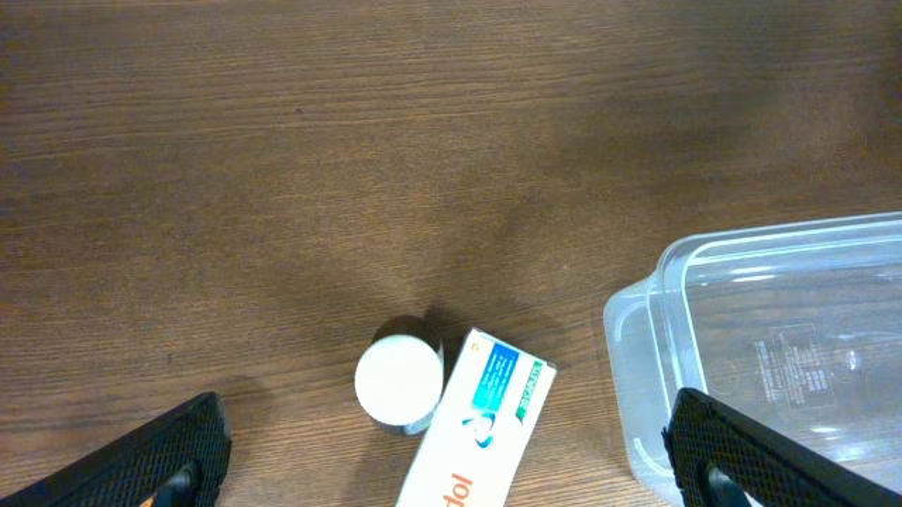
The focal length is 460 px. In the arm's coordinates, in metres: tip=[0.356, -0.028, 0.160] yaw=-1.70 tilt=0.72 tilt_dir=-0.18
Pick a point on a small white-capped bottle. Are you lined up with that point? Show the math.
Small white-capped bottle: pixel (399, 379)
Going straight down, the gripper lands at: (441, 400)
Gap right in the image ≈ -0.014 m
Gap up in the image ≈ 0.007 m
Image right, in the arm's axes = (cos(yaw), sin(yaw)) = (cos(-1.70), sin(-1.70)) = (-0.129, -0.992)
Image up, in the arm's axes = (-sin(yaw), cos(yaw)) = (0.992, -0.129)
Move = gap right × image right + gap up × image up = -0.014 × (-0.129, -0.992) + 0.007 × (0.992, -0.129) = (0.009, 0.013) m
Goal = tip + move = (0.356, -0.028) + (0.009, 0.013) = (0.365, -0.015) m
Distance to move = √(0.009² + 0.013²) = 0.016 m
Lined up (within 0.02 m)? 0.016 < 0.02, so yes
